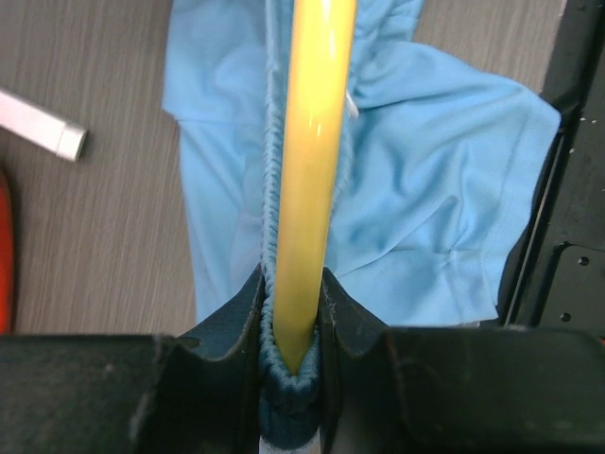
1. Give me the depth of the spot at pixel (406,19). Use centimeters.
Its depth is about 26.4 cm.
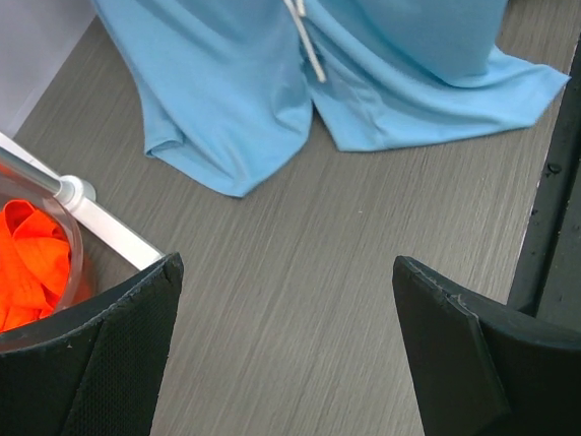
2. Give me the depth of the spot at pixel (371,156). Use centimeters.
Its depth is about 48.1 cm.
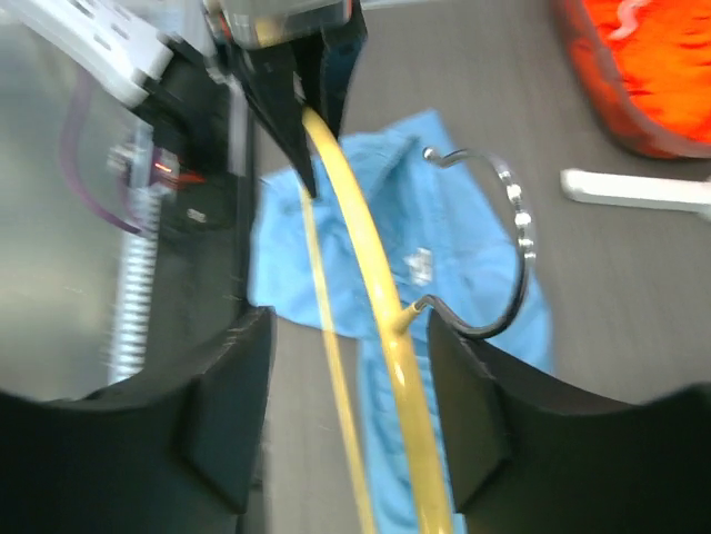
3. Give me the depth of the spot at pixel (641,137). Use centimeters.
Its depth is about 46.9 cm.
